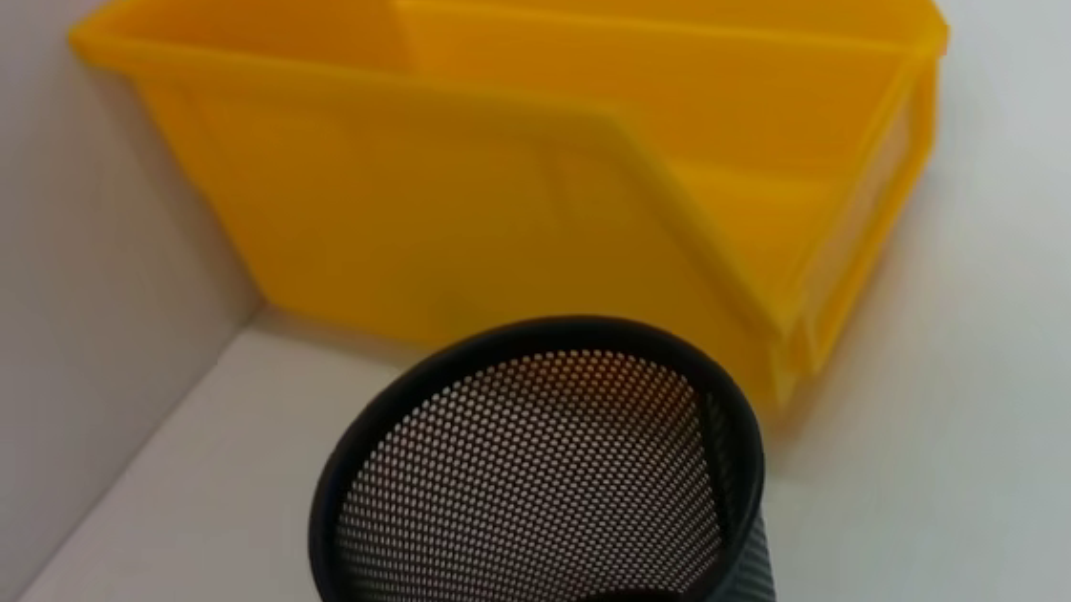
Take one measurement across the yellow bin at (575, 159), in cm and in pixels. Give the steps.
Actual span ≈ 23.6 cm
Opposite edges: (170, 148), (930, 148)
Span in the image = 930 − 170 = 760 px
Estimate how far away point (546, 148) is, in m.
0.274
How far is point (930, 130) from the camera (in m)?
0.366
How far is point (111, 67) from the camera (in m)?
0.336
